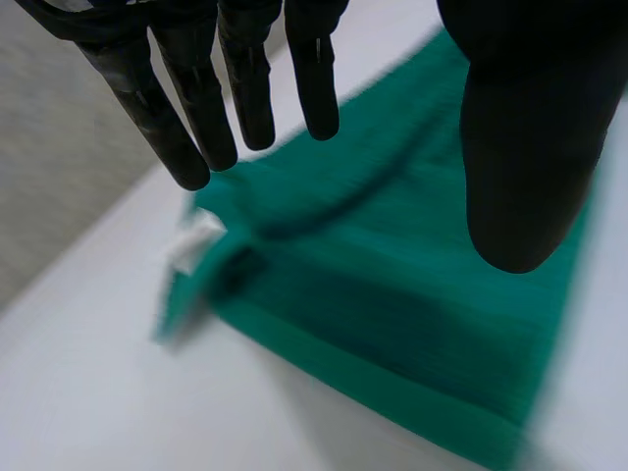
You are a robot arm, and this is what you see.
What's the camera's distance to the green towel at [392, 294] in centimetres? Roughly is fine.
Answer:
22
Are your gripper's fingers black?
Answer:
Yes, they are black.
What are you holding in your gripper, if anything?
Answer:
I don't appear to be holding anything; my fingers are open.
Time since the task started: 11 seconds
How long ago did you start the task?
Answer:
I started the task 11 seconds ago.
Depth of the point at [363, 332] from the viewer in centimetres? Roughly is fine.
Answer:
22
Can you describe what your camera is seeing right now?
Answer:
A blurry piece of green cloth lies on a white surface, with a small white patch near its left corner. My black gripper fingers reach in from the top of the view, and a grey area is visible at the upper left.
Say which is more distant from the camera: the point at [469, 456] or the point at [474, 259].
Answer:
point at [474, 259]
